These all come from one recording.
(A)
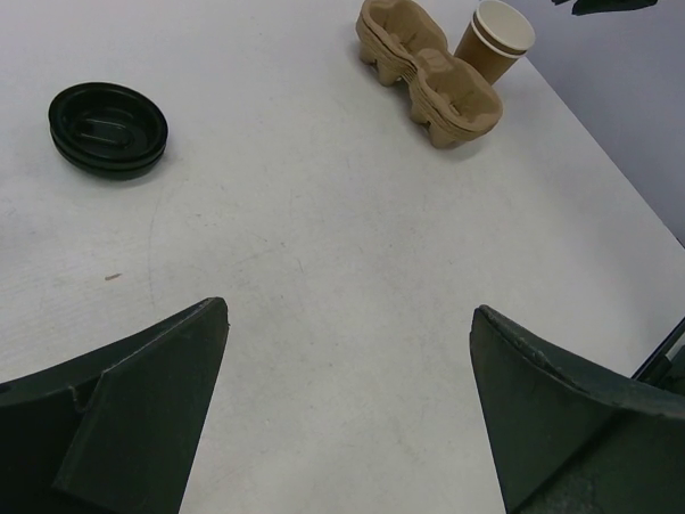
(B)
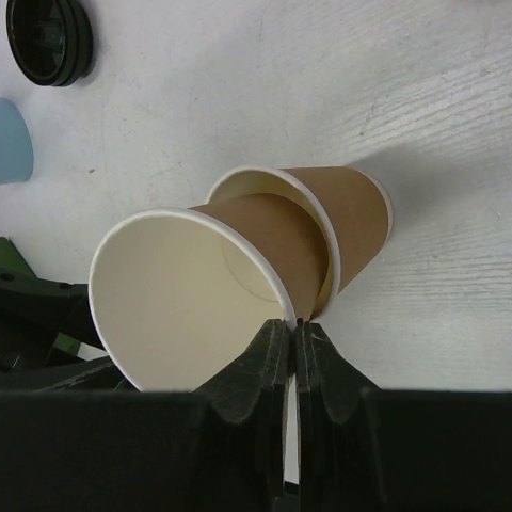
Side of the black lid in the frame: left.
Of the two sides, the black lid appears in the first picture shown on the left.
